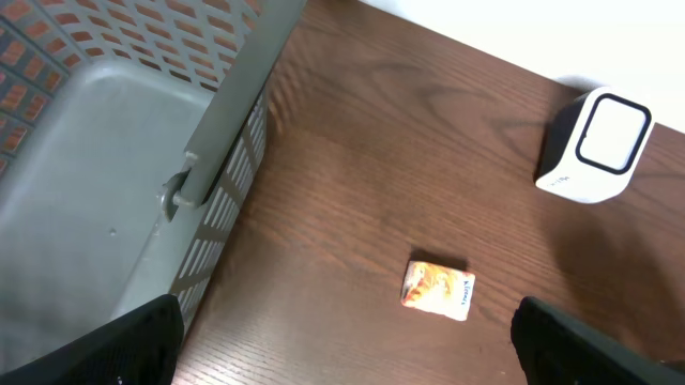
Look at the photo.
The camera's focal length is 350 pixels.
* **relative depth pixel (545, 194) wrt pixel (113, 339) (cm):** 39.4
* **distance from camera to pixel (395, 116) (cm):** 46.4
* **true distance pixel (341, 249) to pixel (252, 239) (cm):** 10.8
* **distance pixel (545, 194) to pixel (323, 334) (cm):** 34.2
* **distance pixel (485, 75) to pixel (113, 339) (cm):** 52.6
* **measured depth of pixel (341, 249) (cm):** 42.1
